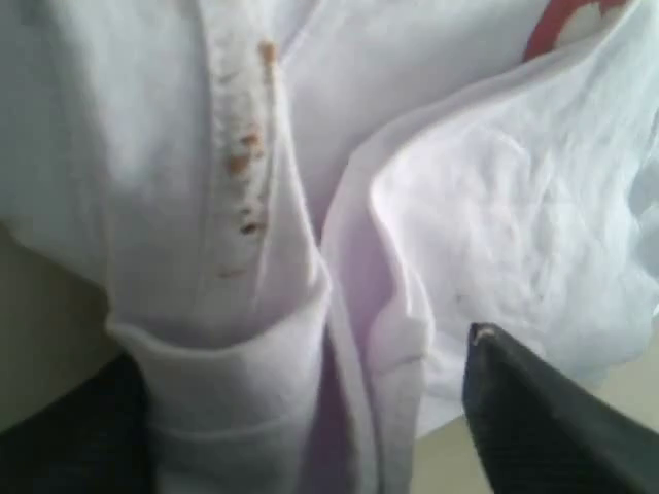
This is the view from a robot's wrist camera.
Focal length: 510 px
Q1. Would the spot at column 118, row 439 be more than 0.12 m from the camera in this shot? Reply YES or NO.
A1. NO

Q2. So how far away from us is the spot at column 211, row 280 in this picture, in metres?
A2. Approximately 0.089 m

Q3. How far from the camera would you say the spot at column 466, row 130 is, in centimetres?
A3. Approximately 14.6 cm

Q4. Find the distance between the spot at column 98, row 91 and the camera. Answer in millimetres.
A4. Approximately 74 mm

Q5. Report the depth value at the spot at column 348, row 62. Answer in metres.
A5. Approximately 0.115 m

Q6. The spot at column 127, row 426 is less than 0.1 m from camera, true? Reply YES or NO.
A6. YES

